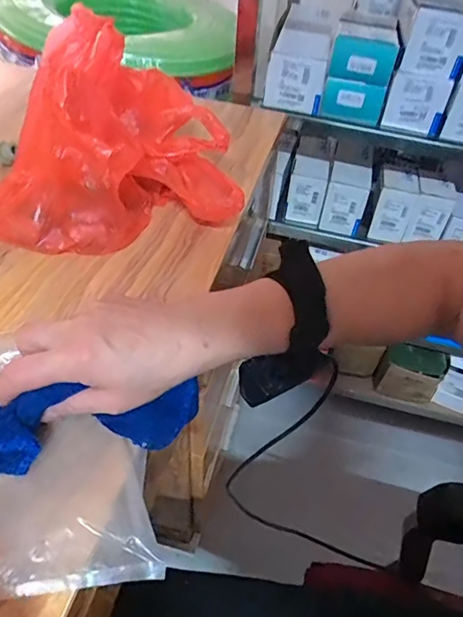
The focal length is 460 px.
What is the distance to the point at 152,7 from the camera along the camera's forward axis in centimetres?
107.9

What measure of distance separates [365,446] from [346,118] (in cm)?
78.6

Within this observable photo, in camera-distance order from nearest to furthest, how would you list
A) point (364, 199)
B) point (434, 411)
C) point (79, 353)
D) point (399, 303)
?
point (79, 353)
point (399, 303)
point (364, 199)
point (434, 411)

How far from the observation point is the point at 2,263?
413 mm

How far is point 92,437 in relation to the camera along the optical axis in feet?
0.972

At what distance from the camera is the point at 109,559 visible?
24.9 centimetres

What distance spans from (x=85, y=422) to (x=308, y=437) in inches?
34.89

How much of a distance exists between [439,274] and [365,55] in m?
0.468

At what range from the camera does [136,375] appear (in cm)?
27.7

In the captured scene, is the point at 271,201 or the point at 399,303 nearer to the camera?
the point at 399,303

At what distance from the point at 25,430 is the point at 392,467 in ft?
3.344

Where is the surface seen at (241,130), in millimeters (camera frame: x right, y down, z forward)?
(14, -254, 642)

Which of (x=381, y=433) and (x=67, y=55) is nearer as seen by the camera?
(x=67, y=55)

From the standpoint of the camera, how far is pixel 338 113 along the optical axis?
0.696 metres

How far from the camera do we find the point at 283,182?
2.655 feet

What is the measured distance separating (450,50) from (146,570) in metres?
0.718

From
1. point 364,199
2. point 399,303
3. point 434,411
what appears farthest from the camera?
point 434,411

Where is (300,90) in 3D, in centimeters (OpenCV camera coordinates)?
(10.6, -33.1, 67.8)

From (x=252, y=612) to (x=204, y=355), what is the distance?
1.082ft

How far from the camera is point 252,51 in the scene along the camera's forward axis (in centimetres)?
66.2

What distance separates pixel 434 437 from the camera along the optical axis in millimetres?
1141

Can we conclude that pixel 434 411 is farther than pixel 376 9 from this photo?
Yes

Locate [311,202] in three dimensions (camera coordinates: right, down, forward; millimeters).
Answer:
(146, -195, 823)
